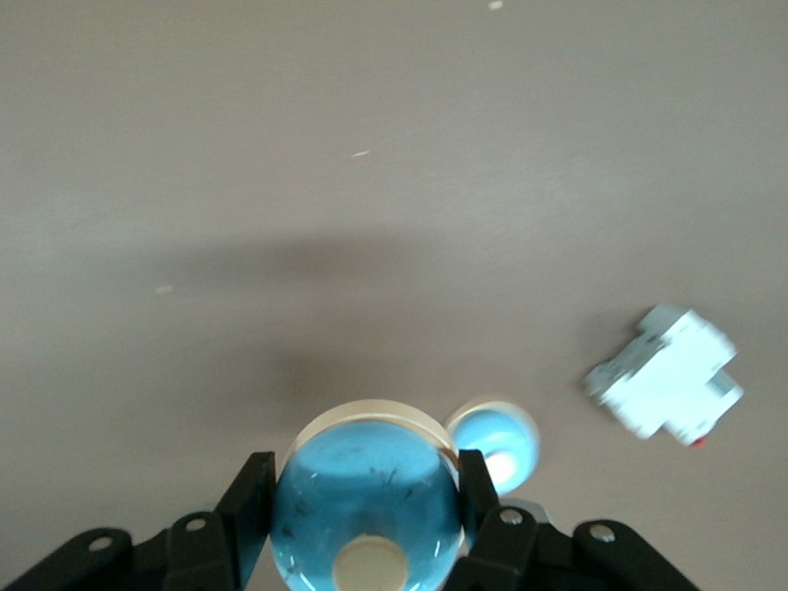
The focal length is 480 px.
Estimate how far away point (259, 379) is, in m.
0.339
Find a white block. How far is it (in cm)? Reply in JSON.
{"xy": [664, 373], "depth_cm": 29.7}
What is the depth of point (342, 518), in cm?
12.2
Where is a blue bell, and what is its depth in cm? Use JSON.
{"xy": [494, 445], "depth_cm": 31.0}
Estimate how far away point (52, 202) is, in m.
0.326
